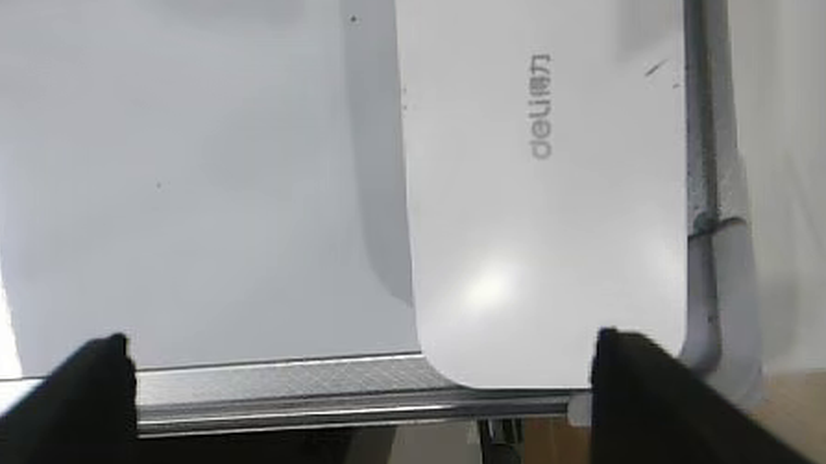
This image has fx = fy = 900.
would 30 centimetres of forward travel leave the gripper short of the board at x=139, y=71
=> nope
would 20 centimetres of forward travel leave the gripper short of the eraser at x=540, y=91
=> nope
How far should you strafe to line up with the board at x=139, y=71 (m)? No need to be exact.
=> Looks like 0.06 metres left.
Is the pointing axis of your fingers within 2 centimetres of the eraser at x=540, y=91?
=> nope
